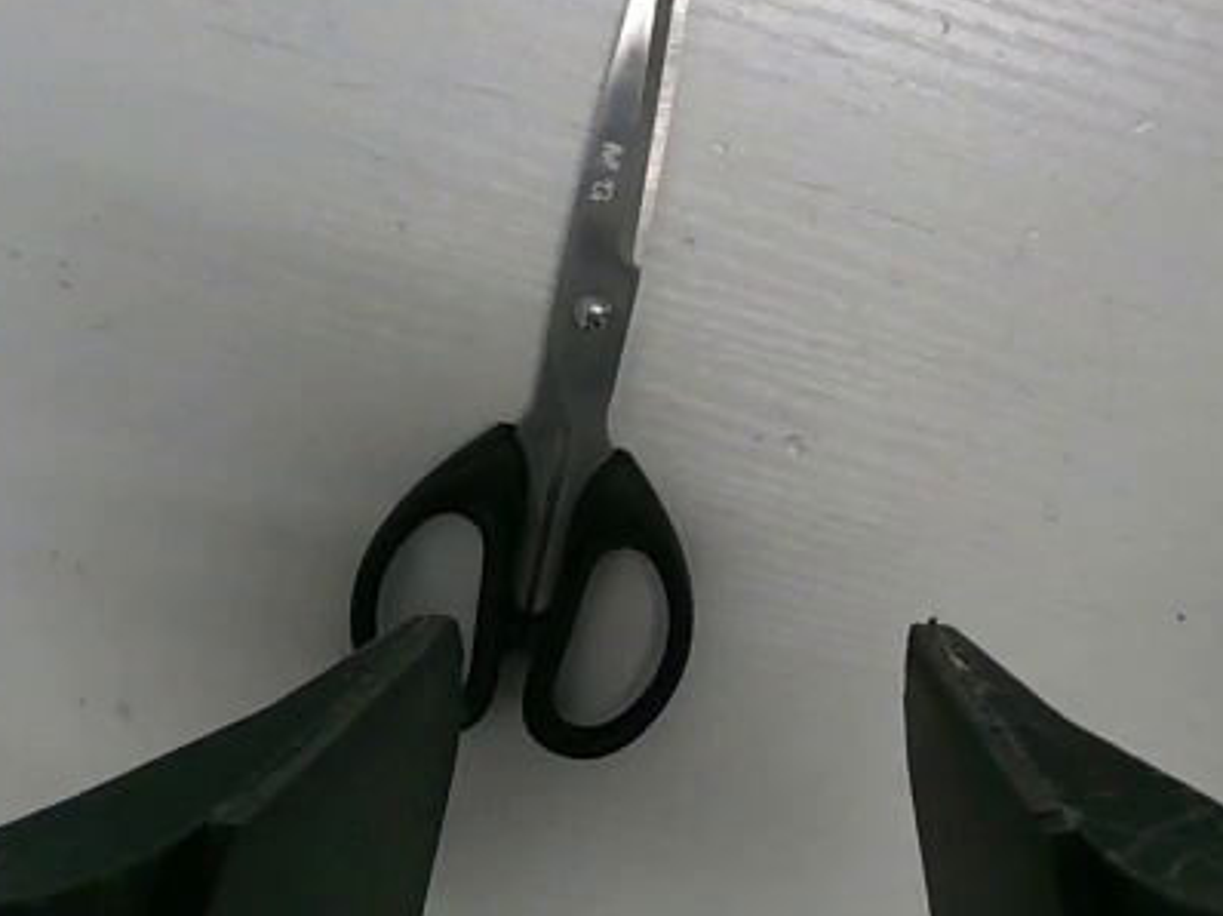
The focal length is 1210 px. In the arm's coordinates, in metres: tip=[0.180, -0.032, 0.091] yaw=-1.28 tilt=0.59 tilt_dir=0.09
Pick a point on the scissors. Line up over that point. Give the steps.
Scissors: at (548, 493)
Going straight down, the gripper lands at: (639, 472)
Error right in the picture ≈ -0.017 m
Error up in the picture ≈ -0.004 m
Picture right, in the arm's axes = (cos(yaw), sin(yaw)) = (cos(-1.28), sin(-1.28)) = (0.287, -0.958)
Picture up, in the arm's axes = (-sin(yaw), cos(yaw)) = (0.958, 0.287)
Move = error right × picture right + error up × picture up = -0.017 × (0.287, -0.958) + (-0.004) × (0.958, 0.287) = (-0.009, 0.015) m
New position = tip + move = (0.180, -0.032) + (-0.009, 0.015) = (0.171, -0.017) m
Distance to move = √((-0.009)² + 0.015²) = 0.017 m
Lined up to begin with (within 0.02 m)? 0.017 < 0.02, so yes
